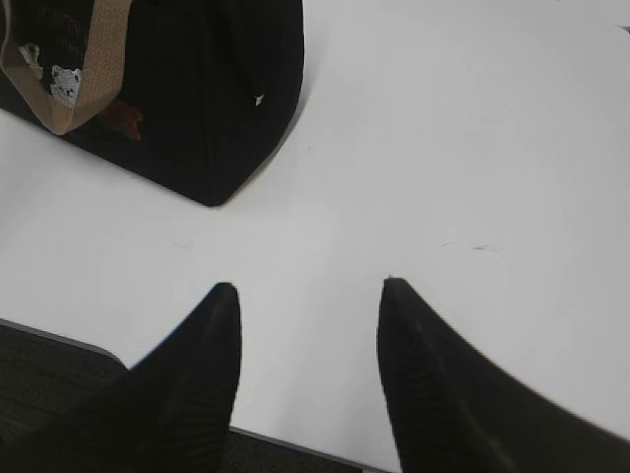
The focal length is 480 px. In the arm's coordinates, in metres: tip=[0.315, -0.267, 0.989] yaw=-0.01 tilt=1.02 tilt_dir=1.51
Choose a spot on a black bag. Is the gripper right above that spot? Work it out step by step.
Black bag: at (198, 89)
Spot straight below the gripper: (281, 455)
Offset right in the image ≈ -0.063 m
Offset up in the image ≈ 0.204 m
Image right, in the arm's axes = (cos(yaw), sin(yaw)) = (cos(-0.01), sin(-0.01)) = (1.000, -0.010)
Image up, in the arm's axes = (-sin(yaw), cos(yaw)) = (0.010, 1.000)
Move = offset right × image right + offset up × image up = -0.063 × (1.000, -0.010) + 0.204 × (0.010, 1.000) = (-0.061, 0.205) m
Goal = tip + move = (0.315, -0.267) + (-0.061, 0.205) = (0.254, -0.062) m
Distance to move = √((-0.061)² + 0.205²) = 0.214 m
Lined up (within 0.02 m)? 0.214 ≥ 0.02, so no
